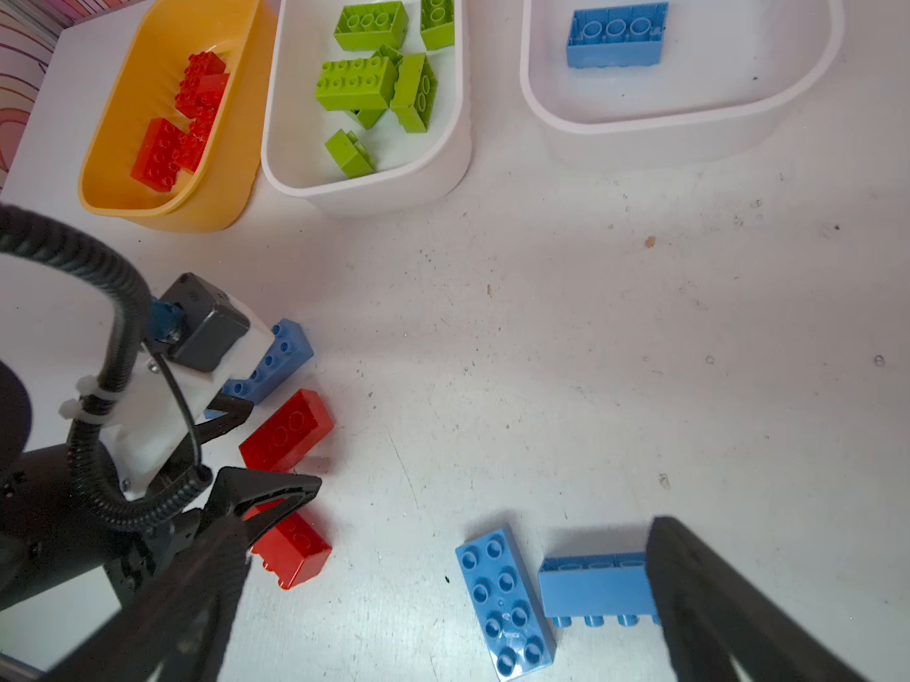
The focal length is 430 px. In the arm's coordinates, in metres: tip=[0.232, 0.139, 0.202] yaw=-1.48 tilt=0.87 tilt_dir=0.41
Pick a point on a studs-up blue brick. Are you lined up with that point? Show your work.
Studs-up blue brick: at (493, 571)
Spot straight below the gripper: (547, 487)
Error right in the image: about -0.031 m
Error up in the image: about -0.039 m
Image right, in the arm's axes = (cos(yaw), sin(yaw)) = (cos(-1.48), sin(-1.48)) = (0.091, -0.996)
Image up, in the arm's axes = (-sin(yaw), cos(yaw)) = (0.996, 0.091)
Move = error right * image right + error up * image up = -0.031 * (0.091, -0.996) + (-0.039) * (0.996, 0.091) = (-0.042, 0.027) m
Target = tip + move = (0.232, 0.139) + (-0.042, 0.027) = (0.190, 0.166) m
Length of the move = sqrt((-0.042)^2 + 0.027^2) = 0.050 m
Lined up (within 0.02 m)? 0.050 >= 0.02, so no
